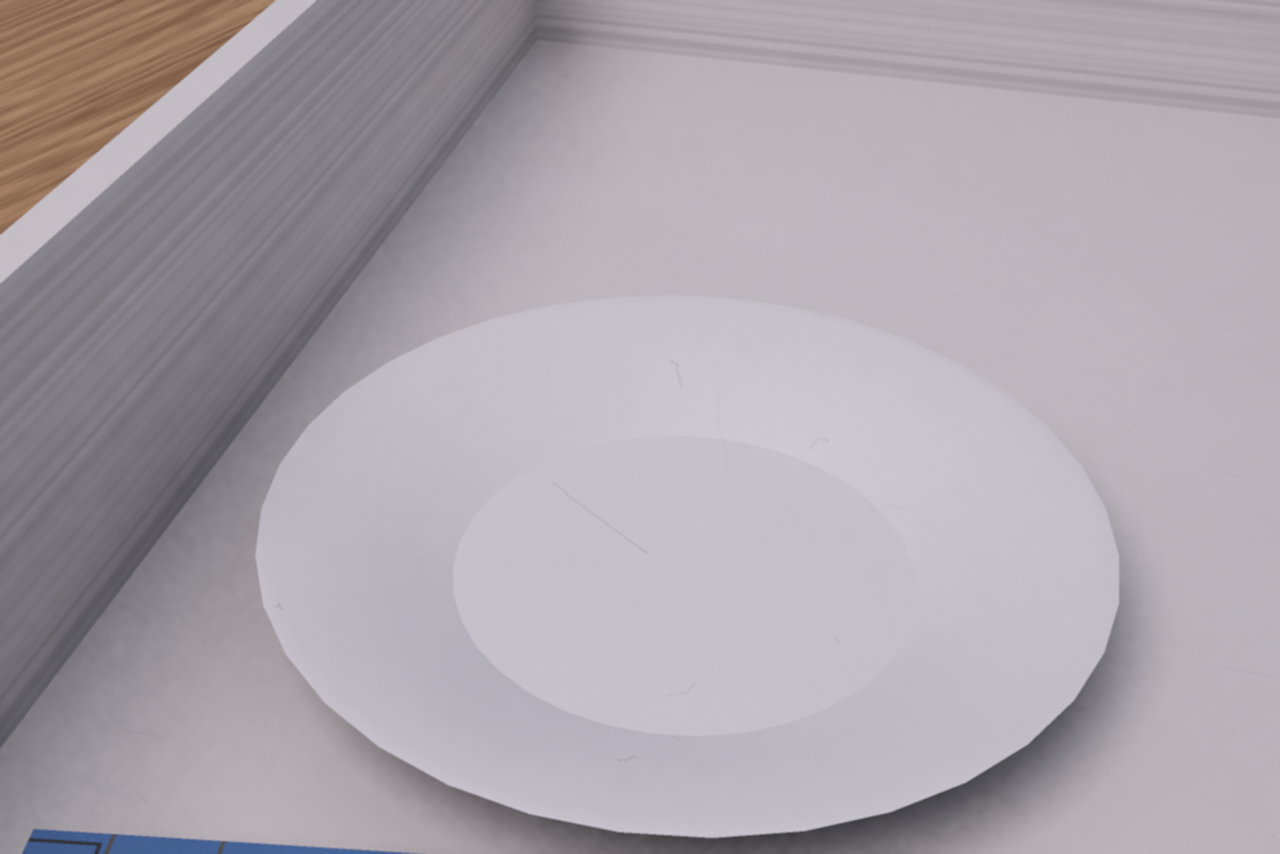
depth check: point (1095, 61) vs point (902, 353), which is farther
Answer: Point (1095, 61).
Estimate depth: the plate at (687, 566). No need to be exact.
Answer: 0.30 metres.
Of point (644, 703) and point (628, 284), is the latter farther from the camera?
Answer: Yes.
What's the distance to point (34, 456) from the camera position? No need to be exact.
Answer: 0.26 metres.
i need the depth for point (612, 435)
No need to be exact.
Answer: 0.33 metres.
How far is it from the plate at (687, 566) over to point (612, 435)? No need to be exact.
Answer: 0.04 metres.
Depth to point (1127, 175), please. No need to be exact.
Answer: 0.45 metres.
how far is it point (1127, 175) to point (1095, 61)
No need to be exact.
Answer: 0.05 metres.
